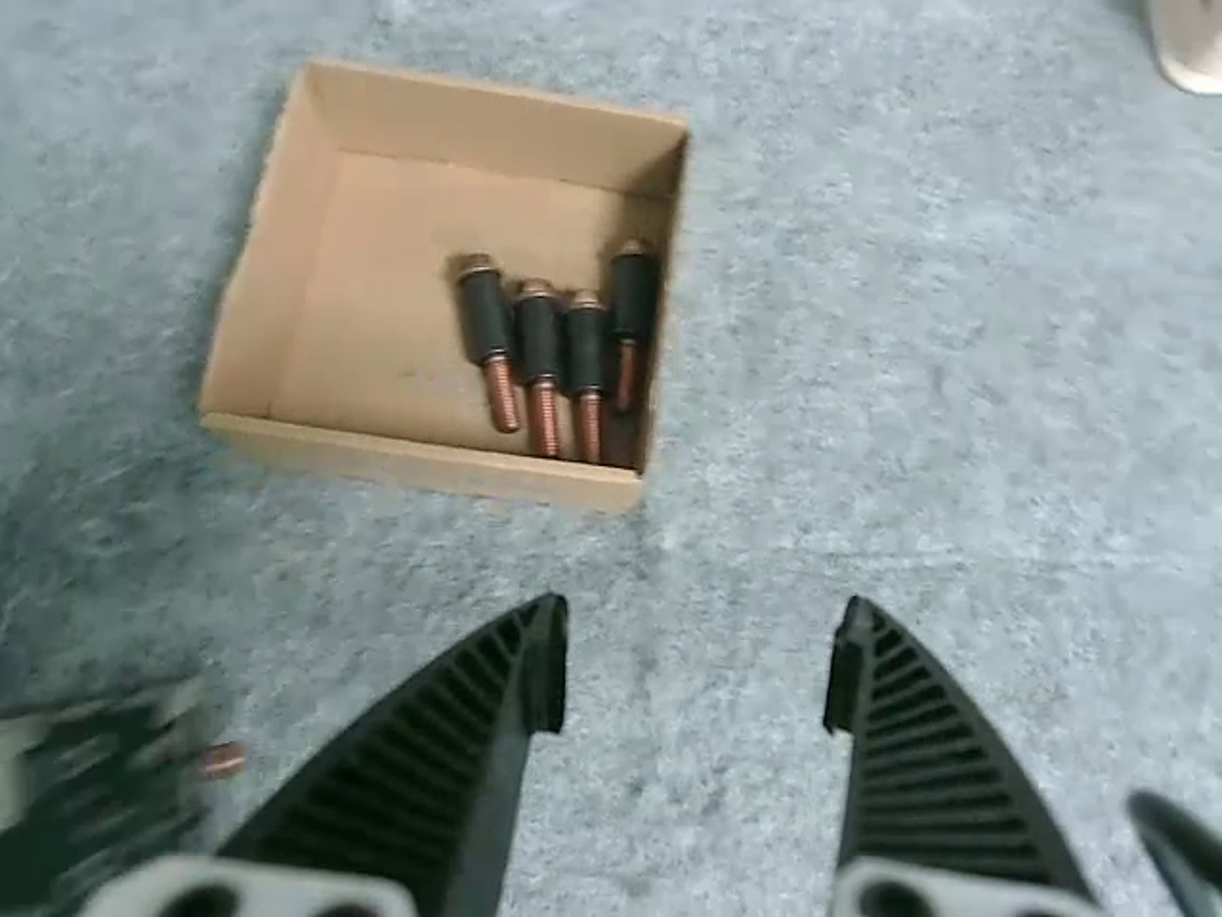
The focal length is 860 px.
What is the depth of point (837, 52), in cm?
41.7
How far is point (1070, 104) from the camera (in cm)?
41.8
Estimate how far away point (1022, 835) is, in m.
0.082
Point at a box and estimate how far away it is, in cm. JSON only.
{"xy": [304, 230], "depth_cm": 35.7}
